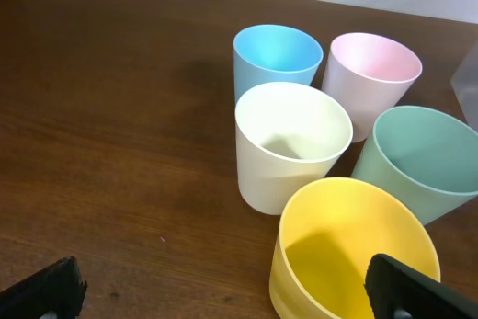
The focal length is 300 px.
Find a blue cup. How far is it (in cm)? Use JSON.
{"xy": [277, 51], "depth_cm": 28.5}
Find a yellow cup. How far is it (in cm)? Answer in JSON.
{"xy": [347, 222], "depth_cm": 18.4}
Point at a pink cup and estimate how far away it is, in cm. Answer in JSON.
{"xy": [375, 68], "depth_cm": 28.6}
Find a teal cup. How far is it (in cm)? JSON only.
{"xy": [427, 160], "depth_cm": 23.1}
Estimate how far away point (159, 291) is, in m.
0.20
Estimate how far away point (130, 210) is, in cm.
24.2
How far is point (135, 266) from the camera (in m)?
0.21
